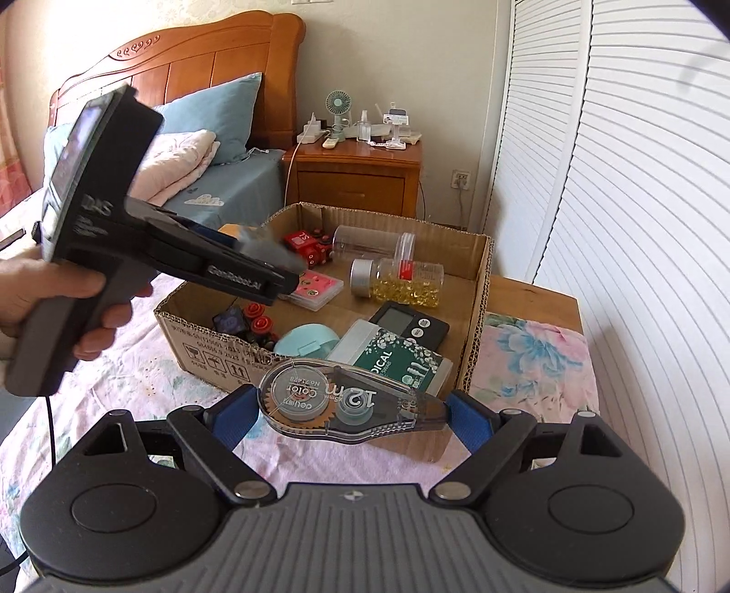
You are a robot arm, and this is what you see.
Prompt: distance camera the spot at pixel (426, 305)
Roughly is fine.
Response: approx. 34 cm

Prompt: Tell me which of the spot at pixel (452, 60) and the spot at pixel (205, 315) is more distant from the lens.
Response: the spot at pixel (452, 60)

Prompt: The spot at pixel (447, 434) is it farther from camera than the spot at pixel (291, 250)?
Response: no

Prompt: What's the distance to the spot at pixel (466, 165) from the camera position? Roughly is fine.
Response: approx. 135 cm

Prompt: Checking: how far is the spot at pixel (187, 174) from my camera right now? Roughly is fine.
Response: approx. 93 cm

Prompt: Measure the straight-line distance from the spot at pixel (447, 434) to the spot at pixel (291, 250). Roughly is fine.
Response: approx. 29 cm

